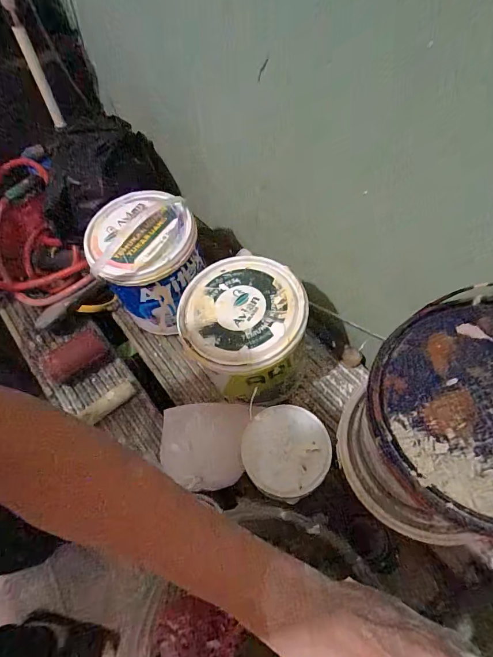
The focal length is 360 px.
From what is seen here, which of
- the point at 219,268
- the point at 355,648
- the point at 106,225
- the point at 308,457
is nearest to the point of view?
the point at 355,648

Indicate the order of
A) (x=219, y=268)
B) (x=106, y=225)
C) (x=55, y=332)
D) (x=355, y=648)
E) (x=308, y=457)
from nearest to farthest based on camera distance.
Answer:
(x=355, y=648) → (x=308, y=457) → (x=219, y=268) → (x=106, y=225) → (x=55, y=332)

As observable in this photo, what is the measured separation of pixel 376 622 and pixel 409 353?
18.1cm

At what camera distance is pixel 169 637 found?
375 millimetres

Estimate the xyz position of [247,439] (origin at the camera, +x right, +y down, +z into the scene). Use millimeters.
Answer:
(1, 135, 443)

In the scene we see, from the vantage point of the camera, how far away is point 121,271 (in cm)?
54.4

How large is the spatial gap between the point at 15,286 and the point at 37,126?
13.58 inches

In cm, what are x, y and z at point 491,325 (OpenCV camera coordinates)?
(17.0, -0.2, 25.1)

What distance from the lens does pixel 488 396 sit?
23.3 centimetres

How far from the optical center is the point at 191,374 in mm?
676

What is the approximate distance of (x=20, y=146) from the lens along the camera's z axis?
2.631 ft

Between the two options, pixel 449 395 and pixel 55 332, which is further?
pixel 55 332

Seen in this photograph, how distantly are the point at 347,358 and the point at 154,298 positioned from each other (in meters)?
0.34

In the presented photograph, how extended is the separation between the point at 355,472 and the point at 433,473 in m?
0.18

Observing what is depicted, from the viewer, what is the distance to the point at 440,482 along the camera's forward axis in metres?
0.22

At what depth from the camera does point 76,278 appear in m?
0.73

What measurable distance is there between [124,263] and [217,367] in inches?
8.67

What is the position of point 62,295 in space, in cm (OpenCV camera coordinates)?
(-37.1, -6.7, 73.2)

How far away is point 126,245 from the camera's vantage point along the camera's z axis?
566 millimetres

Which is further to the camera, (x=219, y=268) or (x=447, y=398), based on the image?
(x=219, y=268)

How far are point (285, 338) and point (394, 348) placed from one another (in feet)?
0.69

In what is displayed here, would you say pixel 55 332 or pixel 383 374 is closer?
pixel 383 374

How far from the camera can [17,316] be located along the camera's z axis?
74.5 cm
